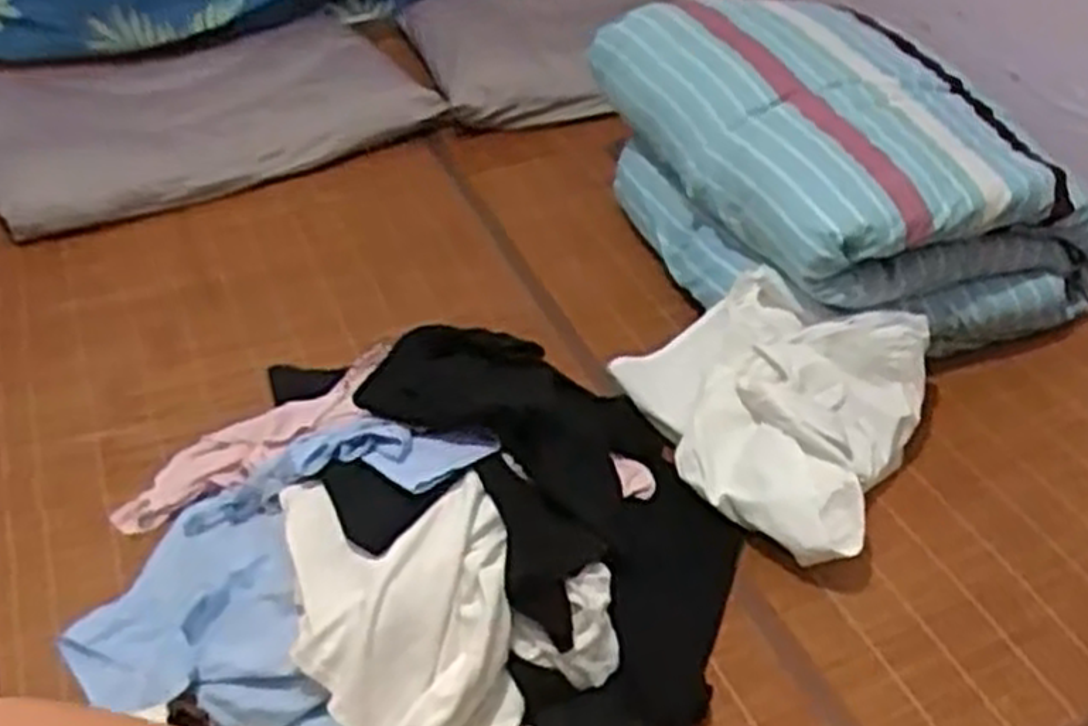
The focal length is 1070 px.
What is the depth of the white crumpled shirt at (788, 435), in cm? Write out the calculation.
Endpoints: (613, 359), (883, 481)
Real span ≈ 34.8 cm
Span in the image = sqrt((883 - 613)^2 + (481 - 359)^2) = 296 px
Depth = focal length * real span / span in the image = 1070 * 34.8 / 296 = 125.8 cm
